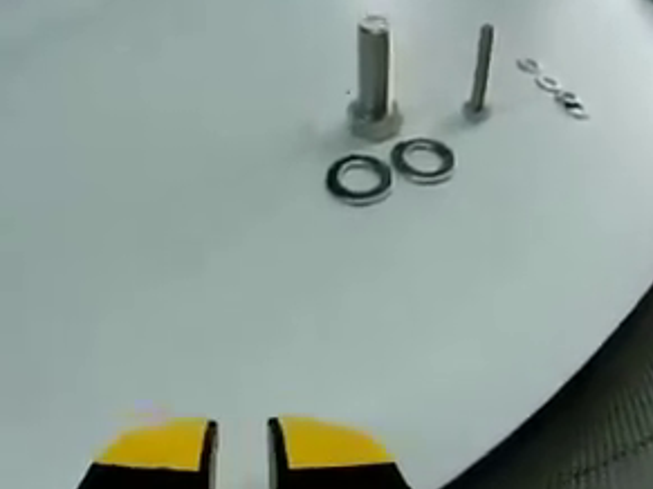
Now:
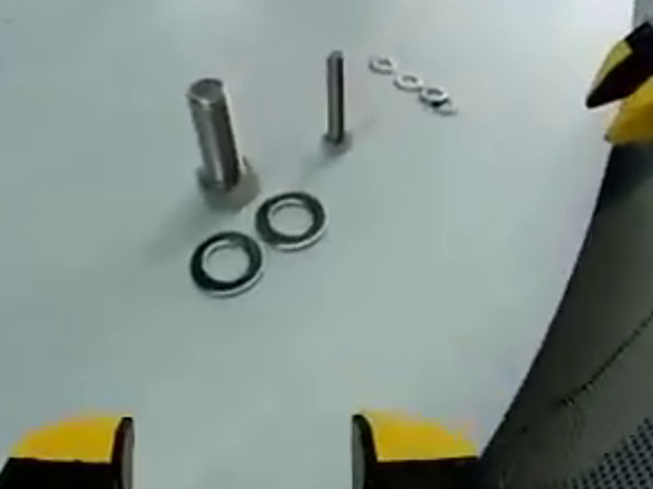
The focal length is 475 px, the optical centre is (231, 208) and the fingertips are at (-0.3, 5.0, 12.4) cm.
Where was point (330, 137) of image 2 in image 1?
[471, 105]
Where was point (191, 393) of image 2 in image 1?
[301, 277]
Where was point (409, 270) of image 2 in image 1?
[521, 225]
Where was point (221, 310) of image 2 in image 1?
[346, 218]
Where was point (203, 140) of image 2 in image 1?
[362, 66]
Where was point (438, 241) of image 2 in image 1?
[551, 210]
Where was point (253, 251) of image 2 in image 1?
[385, 174]
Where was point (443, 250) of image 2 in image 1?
[553, 218]
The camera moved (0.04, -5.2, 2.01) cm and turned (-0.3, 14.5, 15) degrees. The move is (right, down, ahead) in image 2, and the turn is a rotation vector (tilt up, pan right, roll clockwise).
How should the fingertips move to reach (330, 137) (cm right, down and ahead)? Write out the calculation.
Match in image 1: (471, 105)
Lens distortion: too large to triangulate
Depth ~ 26.6 cm
Right of the camera ~ 5.7 cm
Down from the camera ~ -4.0 cm
From the fingertips = (right, down, depth) - fingertips = (5.7, -4.0, 26.6) - (-0.3, 5.0, 12.4) = (6.0, -9.0, 14.2) cm
Would the fingertips close on that exact spot? no
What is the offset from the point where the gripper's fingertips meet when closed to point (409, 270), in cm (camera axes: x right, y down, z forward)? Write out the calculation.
Match in image 1: (521, 225)
Lens distortion: too large to triangulate
Depth ~ 21.4 cm
Right of the camera ~ 8.5 cm
Down from the camera ~ 2.9 cm
From the fingertips = (right, down, depth) - fingertips = (8.5, 2.9, 21.4) - (-0.3, 5.0, 12.4) = (8.8, -2.1, 9.0) cm
Would the fingertips close on that exact spot? no
